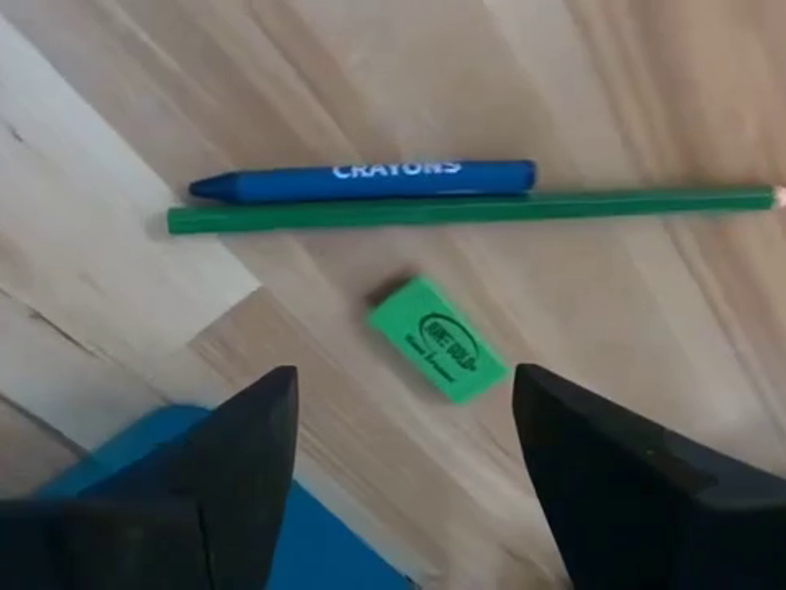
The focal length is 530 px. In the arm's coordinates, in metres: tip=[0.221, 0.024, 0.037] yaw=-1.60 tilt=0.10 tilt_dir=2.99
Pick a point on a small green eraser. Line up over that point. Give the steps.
Small green eraser: pixel (438, 341)
Going straight down, the gripper lands at: (400, 289)
Offset right in the image ≈ 0.011 m
Offset up in the image ≈ -0.017 m
Image right, in the arm's axes = (cos(yaw), sin(yaw)) = (cos(-1.60), sin(-1.60)) = (-0.029, -1.000)
Image up, in the arm's axes = (-sin(yaw), cos(yaw)) = (1.000, -0.029)
Move = offset right × image right + offset up × image up = 0.011 × (-0.029, -1.000) + (-0.017) × (1.000, -0.029) = (-0.017, -0.011) m
Target = tip + move = (0.221, 0.024) + (-0.017, -0.011) = (0.204, 0.013) m
Length of the move = √((-0.017)² + (-0.011)²) = 0.02025 m
Lined up already (within 0.02 m)? 0.02025 ≥ 0.02, so no
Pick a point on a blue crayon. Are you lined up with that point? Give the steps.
Blue crayon: pixel (364, 177)
Going straight down, the gripper lands at: (400, 289)
Offset right in the image ≈ -0.011 m
Offset up in the image ≈ 0.033 m
Image right, in the arm's axes = (cos(yaw), sin(yaw)) = (cos(-1.60), sin(-1.60)) = (-0.029, -1.000)
Image up, in the arm's axes = (-sin(yaw), cos(yaw)) = (1.000, -0.029)
Move = offset right × image right + offset up × image up = -0.011 × (-0.029, -1.000) + 0.033 × (1.000, -0.029) = (0.033, 0.010) m
Target = tip + move = (0.221, 0.024) + (0.033, 0.010) = (0.254, 0.034) m
Length of the move = √(0.033² + 0.010²) = 0.034 m
Lined up (within 0.02 m)? 0.034 ≥ 0.02, so no
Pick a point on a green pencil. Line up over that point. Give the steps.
Green pencil: pixel (485, 208)
Going straight down, the gripper lands at: (400, 289)
Offset right in the image ≈ 0.021 m
Offset up in the image ≈ 0.024 m
Image right, in the arm's axes = (cos(yaw), sin(yaw)) = (cos(-1.60), sin(-1.60)) = (-0.029, -1.000)
Image up, in the arm's axes = (-sin(yaw), cos(yaw)) = (1.000, -0.029)
Move = offset right × image right + offset up × image up = 0.021 × (-0.029, -1.000) + 0.024 × (1.000, -0.029) = (0.023, -0.022) m
Target = tip + move = (0.221, 0.024) + (0.023, -0.022) = (0.244, 0.002) m
Length of the move = √(0.023² + (-0.022)²) = 0.032 m
Lined up already (within 0.02 m)? 0.032 ≥ 0.02, so no
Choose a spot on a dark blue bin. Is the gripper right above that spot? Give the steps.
Dark blue bin: pixel (316, 538)
Going straight down, the gripper lands at: (400, 289)
Offset right in the image ≈ -0.028 m
Offset up in the image ≈ -0.103 m
Image right, in the arm's axes = (cos(yaw), sin(yaw)) = (cos(-1.60), sin(-1.60)) = (-0.029, -1.000)
Image up, in the arm's axes = (-sin(yaw), cos(yaw)) = (1.000, -0.029)
Move = offset right × image right + offset up × image up = -0.028 × (-0.029, -1.000) + (-0.103) × (1.000, -0.029) = (-0.102, 0.031) m
Target = tip + move = (0.221, 0.024) + (-0.102, 0.031) = (0.119, 0.055) m
Length of the move = √((-0.102)² + 0.031²) = 0.107 m
Lined up (within 0.02 m)? 0.107 ≥ 0.02, so no
